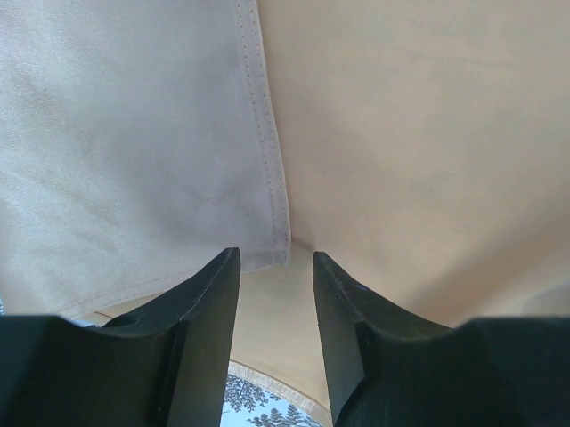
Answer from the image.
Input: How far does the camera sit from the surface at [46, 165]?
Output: 14.7 centimeters
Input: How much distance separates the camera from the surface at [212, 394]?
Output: 9.1 centimeters
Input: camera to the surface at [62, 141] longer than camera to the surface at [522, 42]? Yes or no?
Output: yes
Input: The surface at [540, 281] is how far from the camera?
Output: 15.8 centimeters
